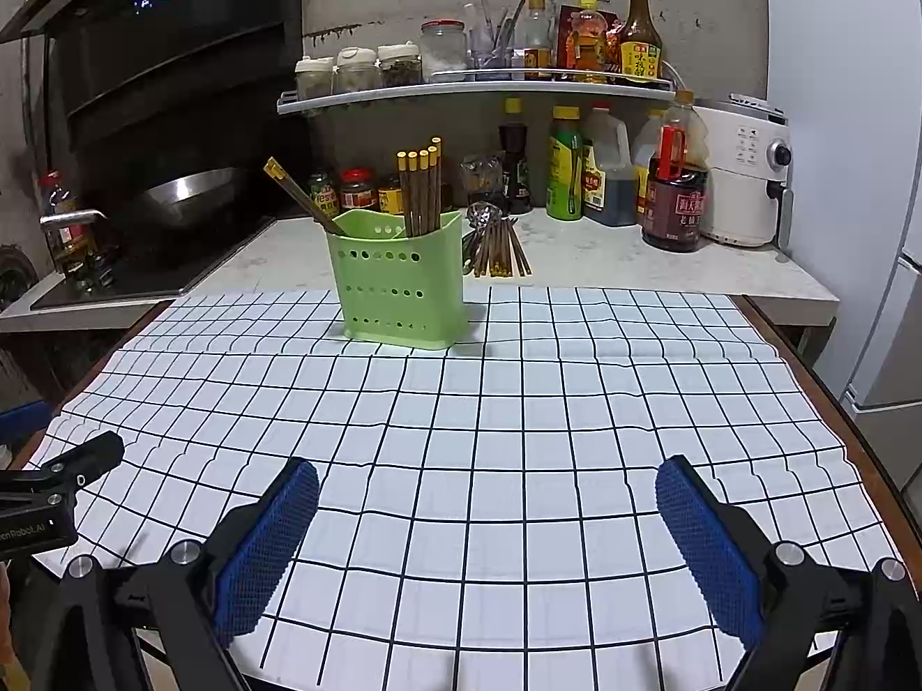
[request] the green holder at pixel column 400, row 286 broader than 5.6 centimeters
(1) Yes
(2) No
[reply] 1
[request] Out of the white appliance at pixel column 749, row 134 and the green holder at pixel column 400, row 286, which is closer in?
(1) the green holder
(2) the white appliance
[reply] 1
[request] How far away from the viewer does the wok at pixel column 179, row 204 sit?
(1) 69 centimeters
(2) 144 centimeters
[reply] 1
